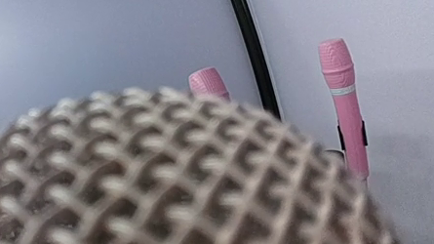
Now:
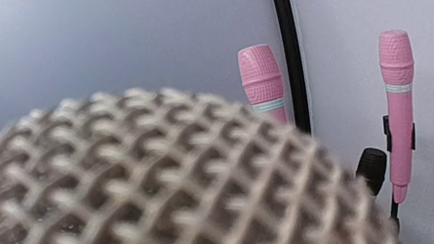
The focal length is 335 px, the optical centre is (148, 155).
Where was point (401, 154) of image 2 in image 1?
[354, 151]
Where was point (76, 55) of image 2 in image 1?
[58, 92]
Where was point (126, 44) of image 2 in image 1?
[103, 79]
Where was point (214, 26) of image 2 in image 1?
[183, 55]
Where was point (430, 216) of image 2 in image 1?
[404, 209]
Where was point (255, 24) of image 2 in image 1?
[222, 49]
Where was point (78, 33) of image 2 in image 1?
[59, 72]
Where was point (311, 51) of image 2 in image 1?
[278, 68]
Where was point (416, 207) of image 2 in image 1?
[390, 202]
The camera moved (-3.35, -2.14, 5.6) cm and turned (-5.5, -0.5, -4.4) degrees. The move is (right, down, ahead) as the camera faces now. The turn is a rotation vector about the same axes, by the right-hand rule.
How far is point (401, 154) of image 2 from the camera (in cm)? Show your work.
In image 1: (354, 151)
Lens distortion: too large to triangulate
Estimated depth ≈ 34.4 cm
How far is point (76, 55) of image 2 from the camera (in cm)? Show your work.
In image 1: (58, 92)
Lens distortion: too large to triangulate
Estimated depth ≈ 65.3 cm
